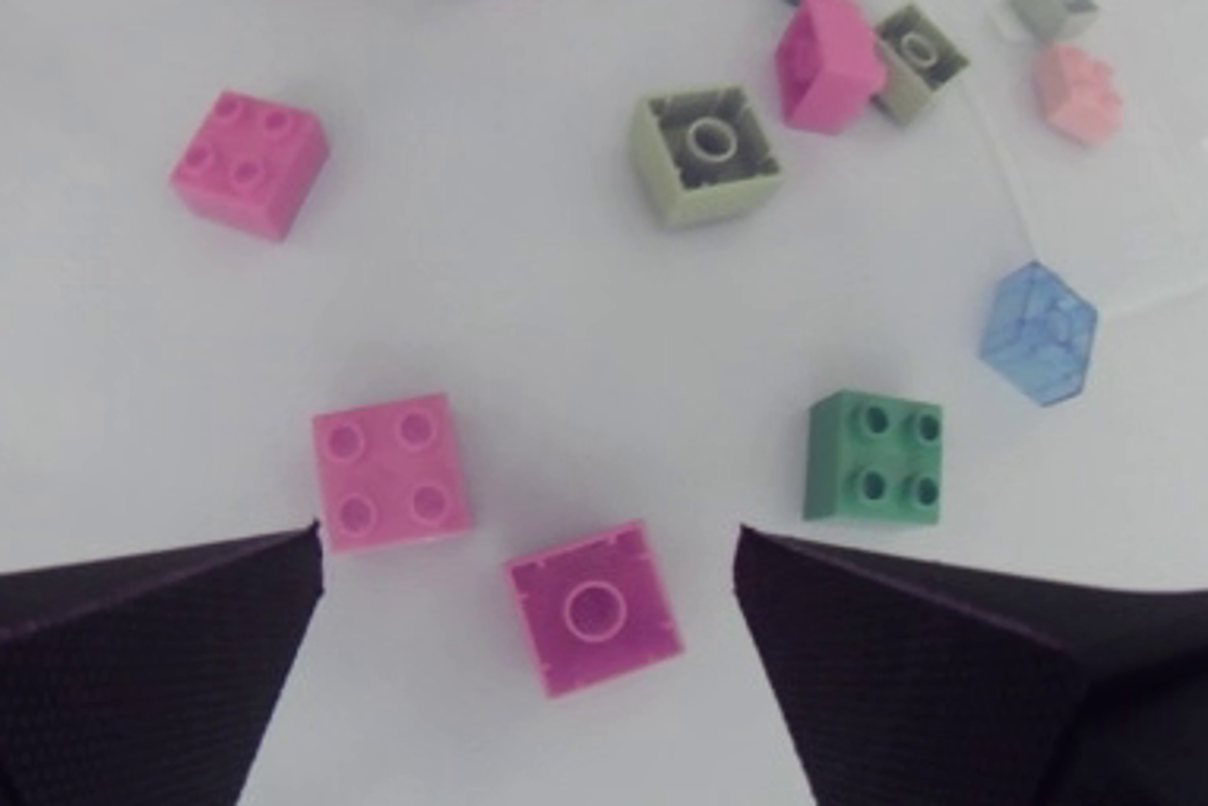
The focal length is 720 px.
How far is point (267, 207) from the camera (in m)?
0.169
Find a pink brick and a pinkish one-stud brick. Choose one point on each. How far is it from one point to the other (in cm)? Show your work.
Pink brick: at (589, 592), depth: about 14.9 cm
Pinkish one-stud brick: at (254, 159), depth: about 16.9 cm
Offset in the image plane: about 13.1 cm
Depth offset = 16.9 - 14.9 = 2.0 cm
Straight-line distance = sqrt(offset in the image plane^2 + depth offset^2) = sqrt(13.1^2 + 2.0^2) = 13.3 cm
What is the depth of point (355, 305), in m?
0.183
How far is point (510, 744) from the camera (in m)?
0.156
